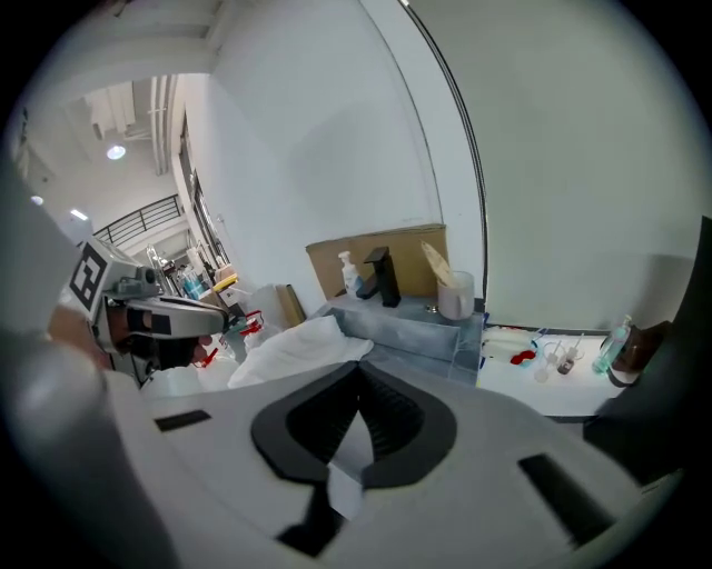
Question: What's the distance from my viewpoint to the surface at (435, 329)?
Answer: Estimated at 0.381 m.

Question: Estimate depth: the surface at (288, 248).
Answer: Somewhere near 0.891 m.

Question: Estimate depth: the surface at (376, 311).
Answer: 0.497 m from the camera.

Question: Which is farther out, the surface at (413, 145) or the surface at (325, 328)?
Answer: It's the surface at (325, 328).

